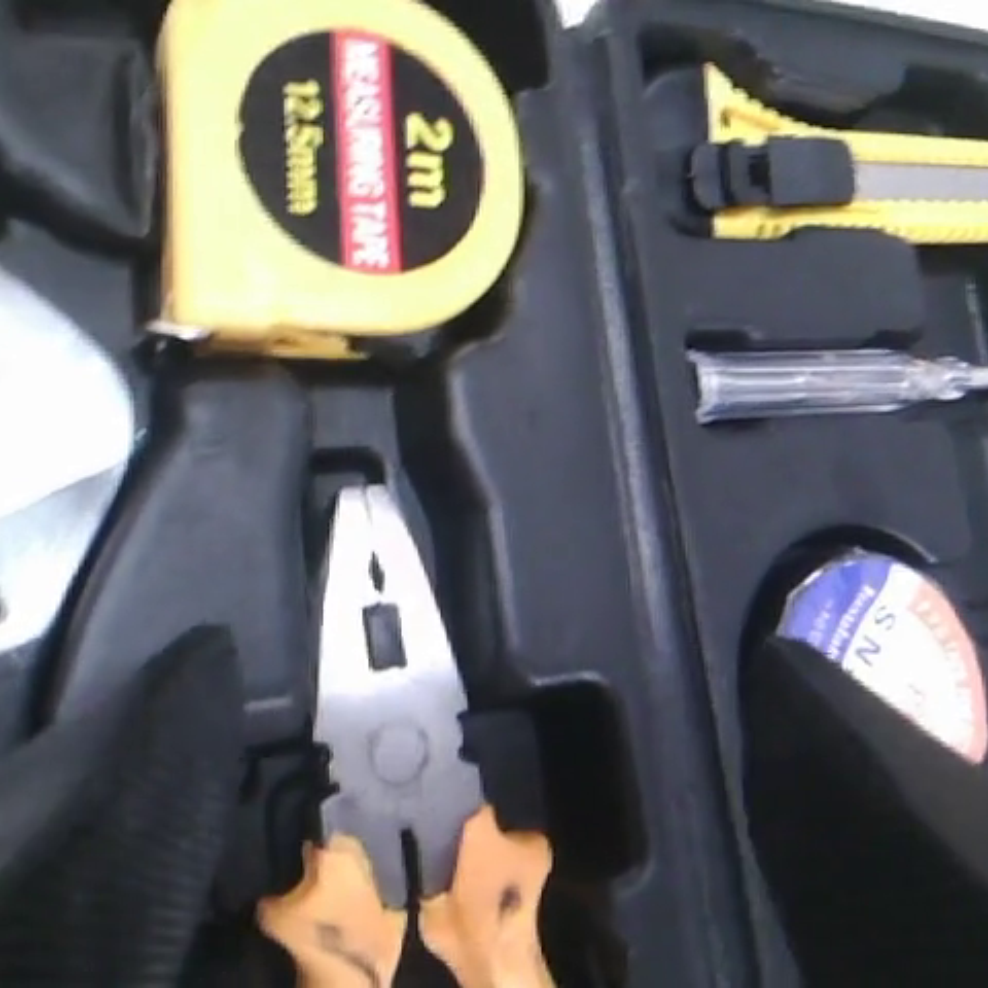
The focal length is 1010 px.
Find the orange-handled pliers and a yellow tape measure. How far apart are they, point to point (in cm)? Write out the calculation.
Orange-handled pliers: at (394, 719), depth ≈ 15.9 cm
Yellow tape measure: at (342, 175), depth ≈ 15.7 cm
Offset across the image ≈ 8.5 cm
Depth offset = 15.9 − 15.7 = 0.2 cm
Straight-line distance = √(offset across the image² + depth offset²) = √(8.5² + 0.2²) = 8.5 cm
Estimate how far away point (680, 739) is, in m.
0.167
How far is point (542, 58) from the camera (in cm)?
18.1
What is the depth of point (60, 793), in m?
0.078
